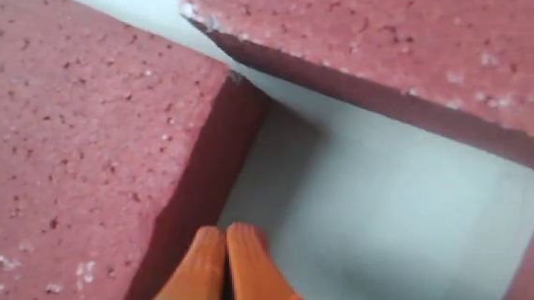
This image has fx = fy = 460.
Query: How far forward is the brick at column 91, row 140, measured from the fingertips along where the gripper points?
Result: 1.4 cm
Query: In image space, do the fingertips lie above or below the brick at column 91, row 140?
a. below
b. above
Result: a.
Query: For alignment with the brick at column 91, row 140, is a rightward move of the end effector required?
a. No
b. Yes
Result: a.
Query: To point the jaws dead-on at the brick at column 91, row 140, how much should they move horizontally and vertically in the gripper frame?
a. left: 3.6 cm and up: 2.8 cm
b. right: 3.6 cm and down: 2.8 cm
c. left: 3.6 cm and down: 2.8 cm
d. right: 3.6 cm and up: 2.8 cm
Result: a.
